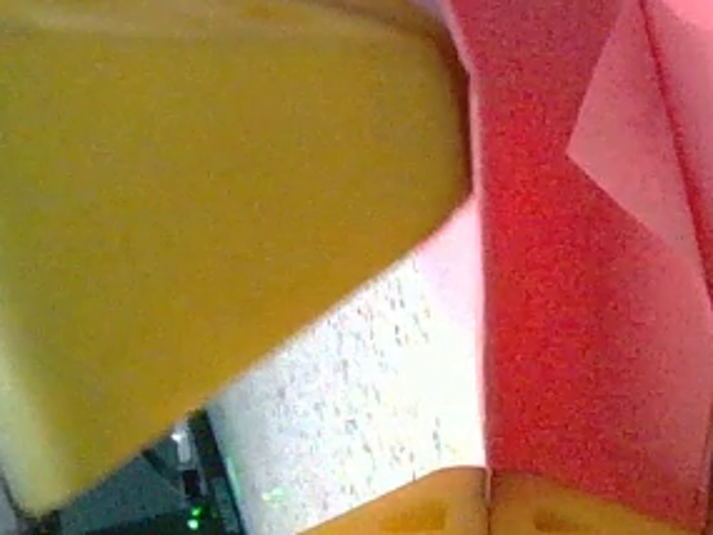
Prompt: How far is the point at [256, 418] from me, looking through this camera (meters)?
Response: 0.357 meters

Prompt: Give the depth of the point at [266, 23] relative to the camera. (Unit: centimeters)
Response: 6.8 centimeters

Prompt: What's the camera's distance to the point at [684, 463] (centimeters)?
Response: 8.2 centimeters

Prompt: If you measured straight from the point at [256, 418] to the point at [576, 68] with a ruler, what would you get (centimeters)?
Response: 29.4 centimeters

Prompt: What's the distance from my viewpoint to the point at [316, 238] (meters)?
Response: 0.071 meters

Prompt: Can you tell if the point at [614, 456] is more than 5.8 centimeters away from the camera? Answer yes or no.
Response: Yes

